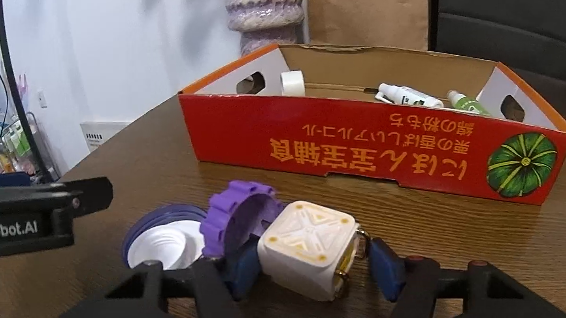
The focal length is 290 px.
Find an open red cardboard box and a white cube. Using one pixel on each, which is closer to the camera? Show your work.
Open red cardboard box: pixel (355, 150), depth ≈ 21.8 cm
White cube: pixel (311, 249), depth ≈ 12.8 cm
Compare the depths: 12.8 < 21.8
Answer: white cube
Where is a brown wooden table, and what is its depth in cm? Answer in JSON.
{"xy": [493, 245], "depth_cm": 17.1}
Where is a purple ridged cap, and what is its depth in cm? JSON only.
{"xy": [236, 221], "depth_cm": 13.7}
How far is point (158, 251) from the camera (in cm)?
15.7
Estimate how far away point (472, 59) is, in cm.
34.1
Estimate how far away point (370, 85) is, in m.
0.412
